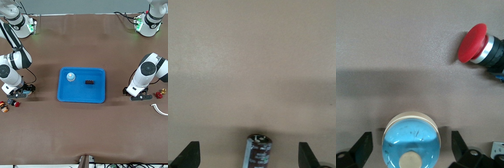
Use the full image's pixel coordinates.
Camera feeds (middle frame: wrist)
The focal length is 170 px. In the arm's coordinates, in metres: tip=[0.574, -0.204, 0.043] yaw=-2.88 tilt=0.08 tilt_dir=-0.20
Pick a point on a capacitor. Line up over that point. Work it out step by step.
Capacitor: at (258, 157)
Going straight down, the gripper lands at: (252, 141)
Gap right in the image ≈ 0.007 m
Gap up in the image ≈ -0.016 m
Image right, in the arm's axes = (cos(yaw), sin(yaw)) = (cos(-2.88), sin(-2.88)) = (-0.966, -0.259)
Image up, in the arm's axes = (-sin(yaw), cos(yaw)) = (0.259, -0.966)
Move = gap right · image right + gap up · image up = 0.007 · (-0.966, -0.259) + (-0.016) · (0.259, -0.966) = (-0.011, 0.014) m
Goal = tip + move = (0.574, -0.204) + (-0.011, 0.014) = (0.563, -0.190) m
Length of the move = √((-0.011)² + 0.014²) = 0.018 m
Lined up to begin with (within 0.02 m)? 0.018 < 0.02, so yes
